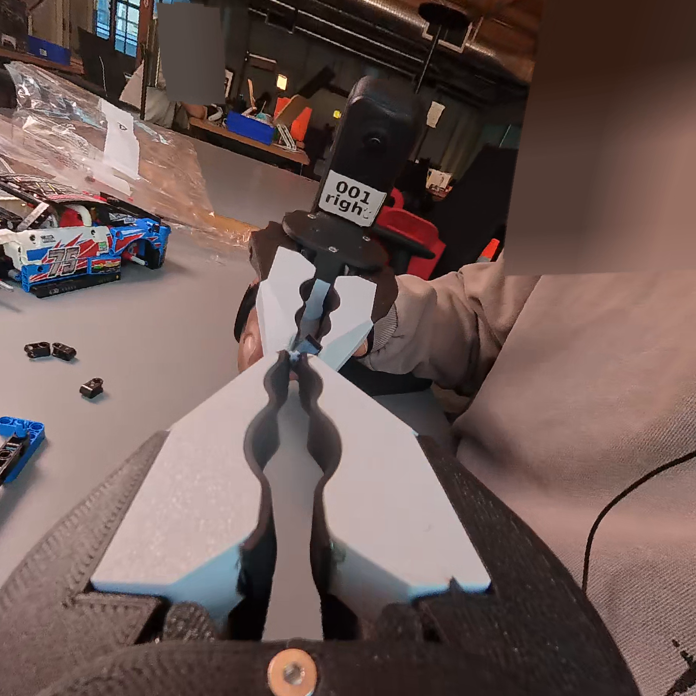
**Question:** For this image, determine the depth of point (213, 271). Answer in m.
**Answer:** About 0.537 m.

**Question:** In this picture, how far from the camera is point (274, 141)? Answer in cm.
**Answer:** About 293.3 cm.

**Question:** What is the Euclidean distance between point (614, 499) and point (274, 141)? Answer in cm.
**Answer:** About 316.3 cm.

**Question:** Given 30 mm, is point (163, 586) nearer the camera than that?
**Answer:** Nope.

